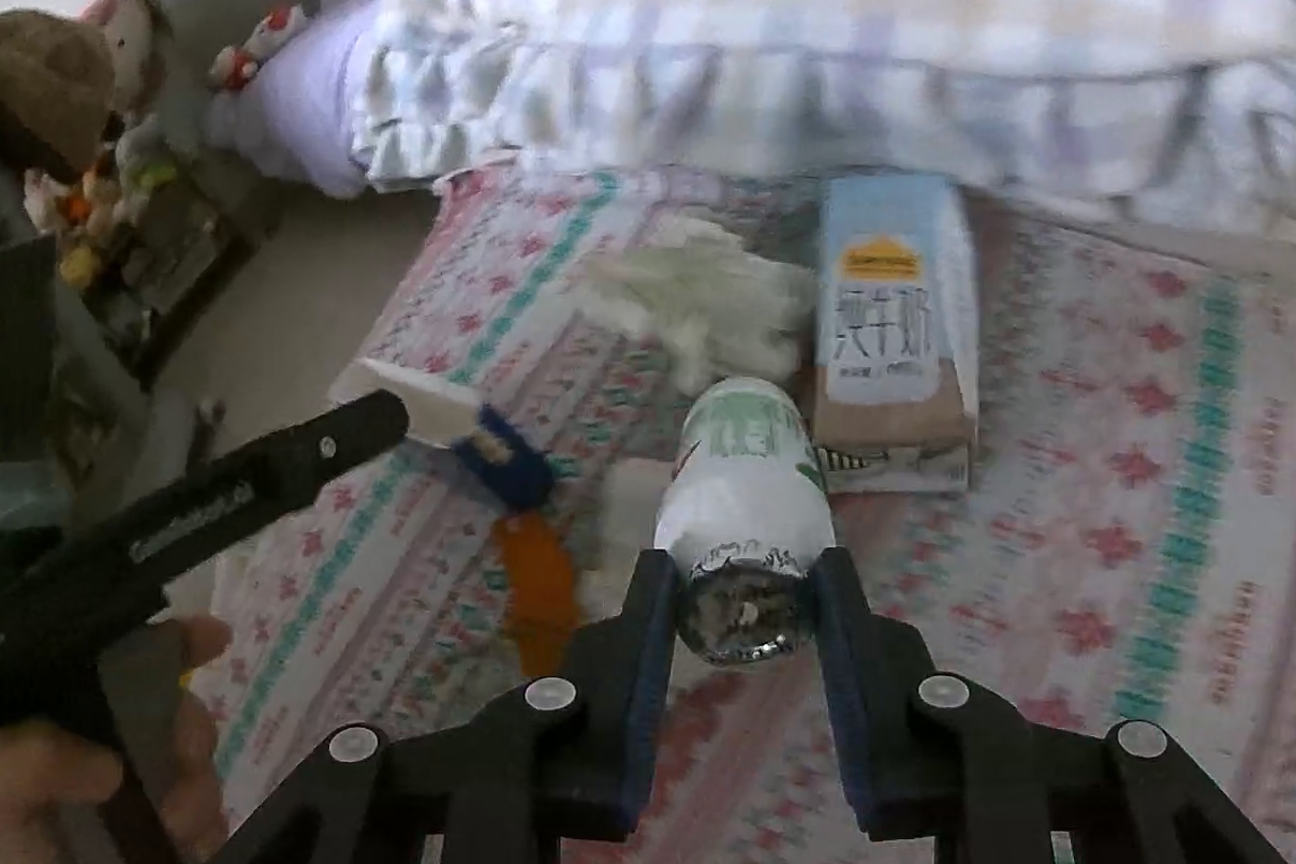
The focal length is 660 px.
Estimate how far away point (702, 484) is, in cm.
13.0
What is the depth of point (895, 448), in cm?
18.7
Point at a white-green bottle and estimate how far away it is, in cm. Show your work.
Pixel: (745, 515)
Endpoints: (654, 542), (826, 499)
Span in the image = sqrt((826 - 654)**2 + (542 - 499)**2) = 177 px
Actual span ~ 3.4 cm
Distance = focal length * actual span / span in the image = 660 * 3.4 / 177 = 12.7 cm
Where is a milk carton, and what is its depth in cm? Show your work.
Pixel: (900, 331)
Endpoints: (818, 332), (977, 337)
Span in the image = sqrt((977 - 818)**2 + (337 - 332)**2) = 159 px
Actual span ~ 5.0 cm
Distance = focal length * actual span / span in the image = 660 * 5.0 / 159 = 20.8 cm
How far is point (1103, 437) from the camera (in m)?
0.197
